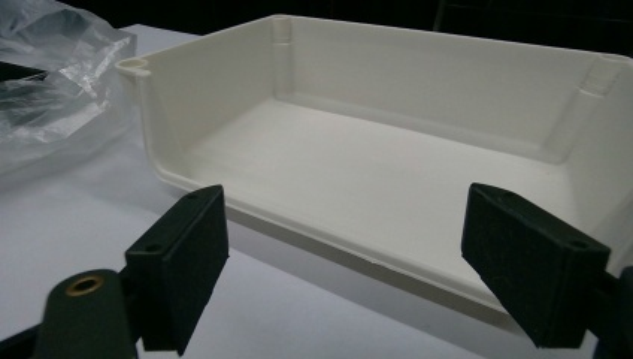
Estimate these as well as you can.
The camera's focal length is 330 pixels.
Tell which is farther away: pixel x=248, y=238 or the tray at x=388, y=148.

For pixel x=248, y=238 versus the tray at x=388, y=148, the deeper object is the tray at x=388, y=148.

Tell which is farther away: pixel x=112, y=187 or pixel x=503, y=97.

For pixel x=112, y=187 versus pixel x=503, y=97, the deeper object is pixel x=503, y=97.

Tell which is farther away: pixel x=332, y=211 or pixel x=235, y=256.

For pixel x=332, y=211 versus pixel x=235, y=256, the deeper object is pixel x=332, y=211.

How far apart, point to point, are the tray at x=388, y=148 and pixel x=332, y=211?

The straight-line distance between the tray at x=388, y=148 and pixel x=332, y=211 is 0.096 meters.

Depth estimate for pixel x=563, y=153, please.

In camera coordinates, pixel x=563, y=153 has a depth of 0.264 meters.

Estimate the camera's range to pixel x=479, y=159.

Pixel x=479, y=159 is at a depth of 0.270 meters.

